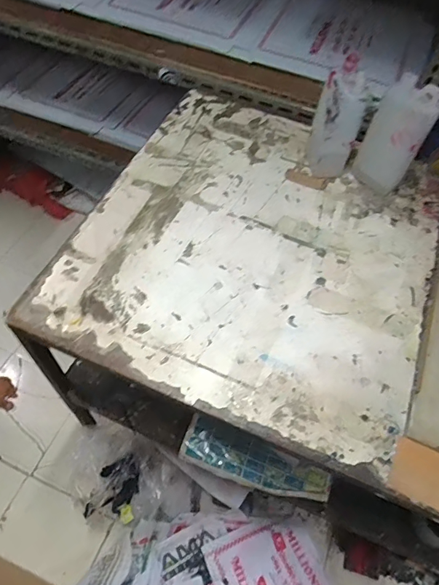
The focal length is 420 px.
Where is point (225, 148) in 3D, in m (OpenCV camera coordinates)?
(0.014, -0.310, 0.900)

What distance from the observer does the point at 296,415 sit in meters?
0.623

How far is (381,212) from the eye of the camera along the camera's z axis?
836mm

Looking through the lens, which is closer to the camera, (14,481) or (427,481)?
(427,481)

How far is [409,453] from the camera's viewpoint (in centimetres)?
60.1

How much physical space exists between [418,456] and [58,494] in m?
1.044

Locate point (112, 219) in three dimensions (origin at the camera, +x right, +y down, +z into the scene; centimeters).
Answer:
(-20.0, -13.8, 78.5)

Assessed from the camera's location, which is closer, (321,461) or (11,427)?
(321,461)

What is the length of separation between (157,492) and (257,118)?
3.152 ft

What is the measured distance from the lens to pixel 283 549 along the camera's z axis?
1166 mm

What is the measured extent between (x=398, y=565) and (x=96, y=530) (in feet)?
2.775

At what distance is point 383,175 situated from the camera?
833 millimetres

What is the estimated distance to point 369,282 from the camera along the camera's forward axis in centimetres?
75.0

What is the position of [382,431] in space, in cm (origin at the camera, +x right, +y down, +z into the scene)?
(24.1, 20.4, 61.7)

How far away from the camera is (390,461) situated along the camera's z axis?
0.593 meters

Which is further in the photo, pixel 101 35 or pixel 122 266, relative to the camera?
pixel 101 35

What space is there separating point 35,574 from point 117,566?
27.3 cm

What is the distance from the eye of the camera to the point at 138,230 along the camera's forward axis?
2.555ft

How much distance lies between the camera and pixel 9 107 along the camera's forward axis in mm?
1476

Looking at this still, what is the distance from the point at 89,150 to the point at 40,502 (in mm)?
1087

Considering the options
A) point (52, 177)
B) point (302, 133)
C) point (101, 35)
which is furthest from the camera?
point (52, 177)

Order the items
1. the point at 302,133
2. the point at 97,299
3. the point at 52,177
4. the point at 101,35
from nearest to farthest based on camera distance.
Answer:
the point at 97,299
the point at 302,133
the point at 101,35
the point at 52,177

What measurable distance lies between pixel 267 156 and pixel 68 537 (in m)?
1.142
